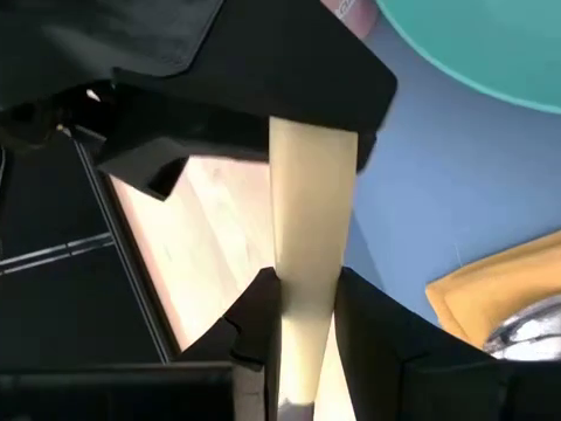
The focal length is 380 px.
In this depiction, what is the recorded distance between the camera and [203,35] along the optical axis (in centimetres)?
6.4

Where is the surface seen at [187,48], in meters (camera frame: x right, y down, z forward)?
(-0.016, -0.027, 0.063)

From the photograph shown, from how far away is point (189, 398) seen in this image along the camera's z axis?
0.035m

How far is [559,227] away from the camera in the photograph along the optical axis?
0.608 feet

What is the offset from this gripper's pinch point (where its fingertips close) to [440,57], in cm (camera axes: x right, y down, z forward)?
(6.4, -8.7, 5.9)

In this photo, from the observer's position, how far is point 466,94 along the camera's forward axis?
7.98 inches

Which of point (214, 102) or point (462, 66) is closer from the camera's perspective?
point (214, 102)

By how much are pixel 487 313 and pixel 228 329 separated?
180 mm

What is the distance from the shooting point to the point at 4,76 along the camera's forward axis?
64 millimetres

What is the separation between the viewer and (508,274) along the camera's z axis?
0.642 feet

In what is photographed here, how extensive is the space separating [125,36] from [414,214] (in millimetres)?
204

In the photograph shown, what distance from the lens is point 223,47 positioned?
0.064 meters

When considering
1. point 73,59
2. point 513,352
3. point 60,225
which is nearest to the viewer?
point 73,59

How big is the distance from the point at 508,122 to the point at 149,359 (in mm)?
457

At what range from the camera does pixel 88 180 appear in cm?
51.2

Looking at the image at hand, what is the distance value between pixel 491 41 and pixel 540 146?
0.184 ft

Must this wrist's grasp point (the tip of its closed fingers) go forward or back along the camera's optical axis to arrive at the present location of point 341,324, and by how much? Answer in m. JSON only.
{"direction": "back", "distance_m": 0.022}

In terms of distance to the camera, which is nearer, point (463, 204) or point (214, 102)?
point (214, 102)

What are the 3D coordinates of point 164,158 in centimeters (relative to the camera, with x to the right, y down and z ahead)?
(-3.4, -1.5, 11.0)

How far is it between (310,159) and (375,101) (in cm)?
1.7

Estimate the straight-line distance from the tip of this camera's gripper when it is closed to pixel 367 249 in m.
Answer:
0.155

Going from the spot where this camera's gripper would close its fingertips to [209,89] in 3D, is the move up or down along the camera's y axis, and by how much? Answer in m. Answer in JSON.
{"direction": "up", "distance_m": 0.041}

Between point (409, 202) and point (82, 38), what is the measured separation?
0.206 meters

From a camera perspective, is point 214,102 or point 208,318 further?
point 208,318

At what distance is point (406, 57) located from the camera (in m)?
0.220

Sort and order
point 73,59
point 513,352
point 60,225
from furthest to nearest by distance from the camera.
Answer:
point 60,225
point 513,352
point 73,59

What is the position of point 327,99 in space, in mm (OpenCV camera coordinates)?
(8, -19, 65)
